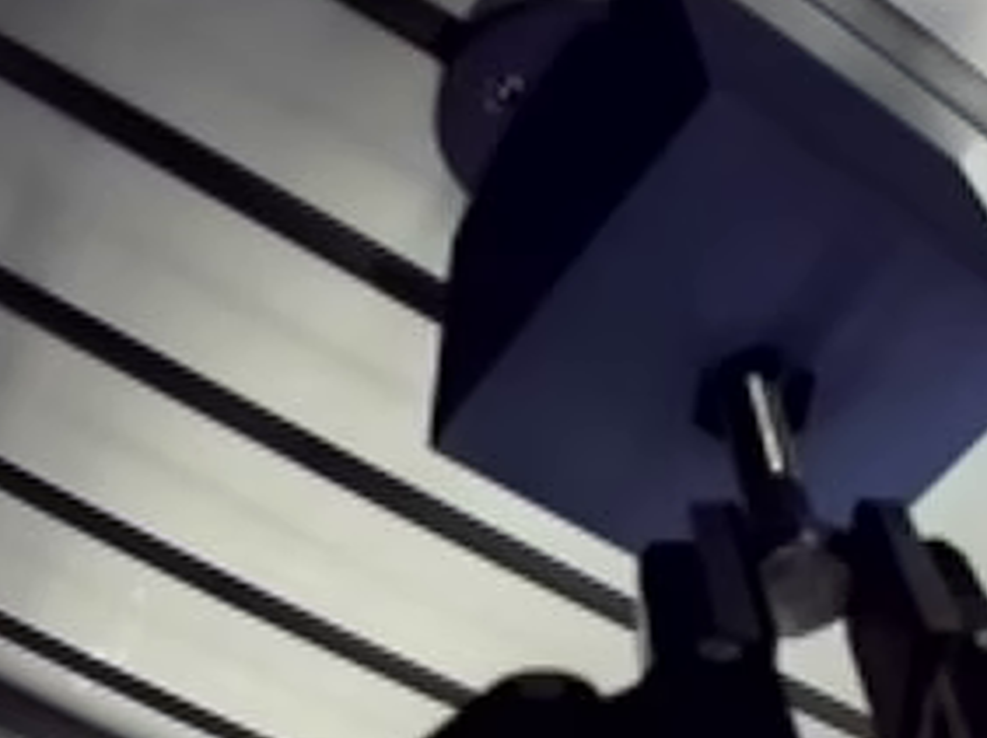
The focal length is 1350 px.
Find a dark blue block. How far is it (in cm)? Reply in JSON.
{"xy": [719, 215], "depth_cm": 19.0}
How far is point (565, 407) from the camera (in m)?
0.209
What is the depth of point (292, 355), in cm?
28.7
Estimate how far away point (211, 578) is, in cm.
33.0
